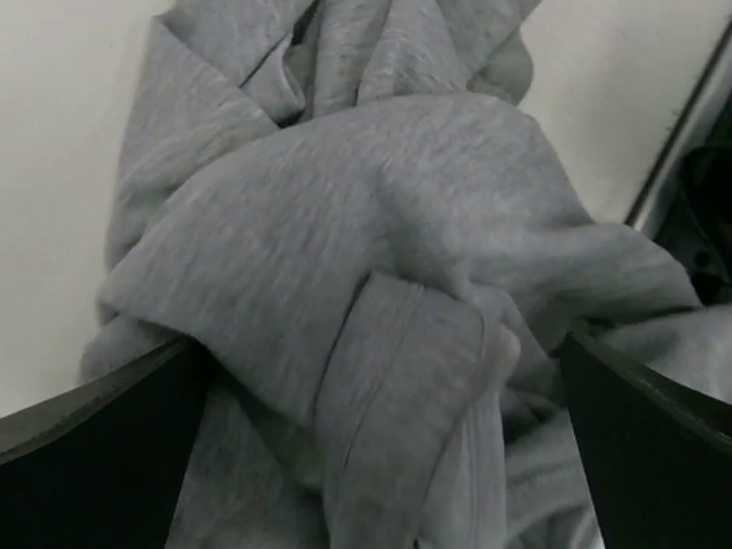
- side-to-side offset of the grey cloth at pixel 343,210 from fingertips
(in cm) Digits only. Positive means left.
= 0.9
- What forward distance along the gripper's pointing direction separates the fingertips from the grey cloth at pixel 343,210? (in cm) Digits only.
= 2.2
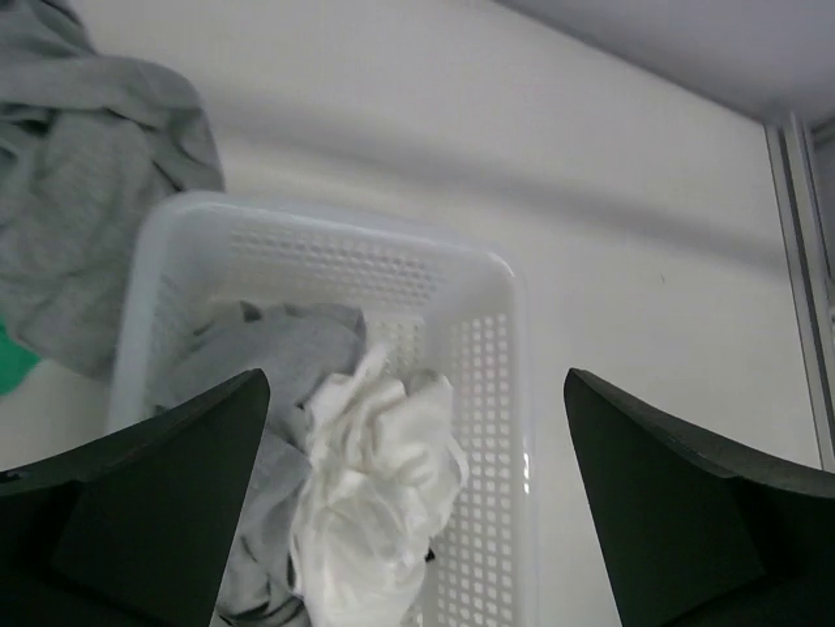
- side-to-side offset of the grey cloth at pixel 106,136 from fingertips
(in cm) Digits only. Use signs: + is left.
= 20.5
- What forward distance along the gripper's pointing direction separates the fingertips from the white perforated plastic basket at pixel 436,294? (in cm) Digits only.
= 21.4
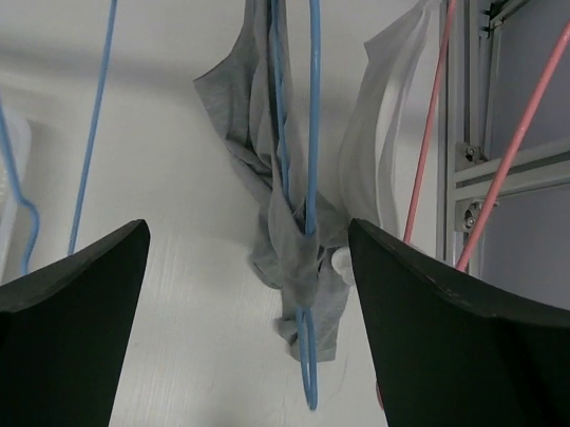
- side-to-side offset of the grey cloth at pixel 245,73 from fingertips
(in cm) Digits only. Use signs: + is left.
= 0.4
- What forward distance along the gripper's pointing direction separates the fingertips from the grey cloth at pixel 245,73? (in cm) Digits only.
= 27.1
